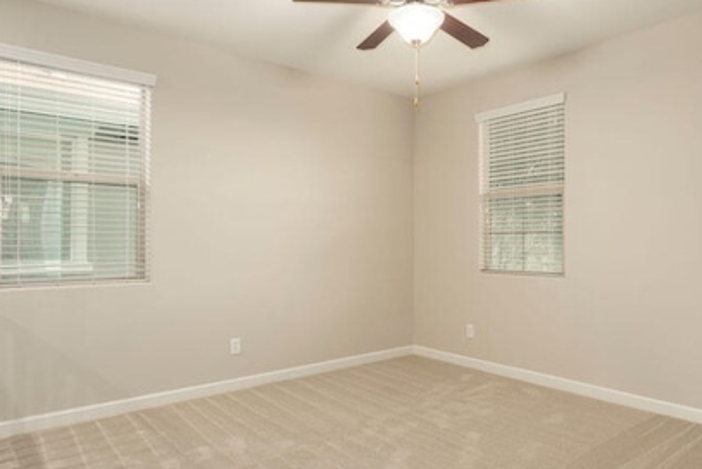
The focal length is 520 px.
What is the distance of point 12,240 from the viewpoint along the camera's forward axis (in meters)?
3.41

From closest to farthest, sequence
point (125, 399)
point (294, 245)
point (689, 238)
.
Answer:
point (689, 238)
point (125, 399)
point (294, 245)

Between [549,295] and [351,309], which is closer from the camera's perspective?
[549,295]

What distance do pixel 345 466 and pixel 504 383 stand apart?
1883mm

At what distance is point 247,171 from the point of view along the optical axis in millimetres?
4239

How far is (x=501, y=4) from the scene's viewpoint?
309 cm

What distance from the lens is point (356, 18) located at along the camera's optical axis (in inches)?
132

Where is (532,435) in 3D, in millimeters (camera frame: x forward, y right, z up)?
(2973, 1092, -1208)

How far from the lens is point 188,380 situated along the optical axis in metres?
3.96

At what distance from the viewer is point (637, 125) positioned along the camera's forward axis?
339 centimetres

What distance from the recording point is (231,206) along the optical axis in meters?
4.17

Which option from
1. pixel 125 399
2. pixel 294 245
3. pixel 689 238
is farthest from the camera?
pixel 294 245

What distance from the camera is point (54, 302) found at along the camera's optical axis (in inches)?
137

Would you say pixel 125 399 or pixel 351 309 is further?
pixel 351 309

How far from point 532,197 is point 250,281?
2.39 meters

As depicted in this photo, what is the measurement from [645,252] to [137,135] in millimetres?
3605

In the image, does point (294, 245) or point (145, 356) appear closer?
point (145, 356)

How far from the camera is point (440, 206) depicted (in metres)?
4.96

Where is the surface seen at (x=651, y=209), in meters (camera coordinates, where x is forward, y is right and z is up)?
(3.31, 2.05, 0.17)

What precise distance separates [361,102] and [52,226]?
2.67 meters

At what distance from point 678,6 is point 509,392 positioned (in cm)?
287

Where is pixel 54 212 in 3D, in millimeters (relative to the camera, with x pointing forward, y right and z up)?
(3536, -1831, 130)

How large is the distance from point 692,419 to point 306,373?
9.61 feet
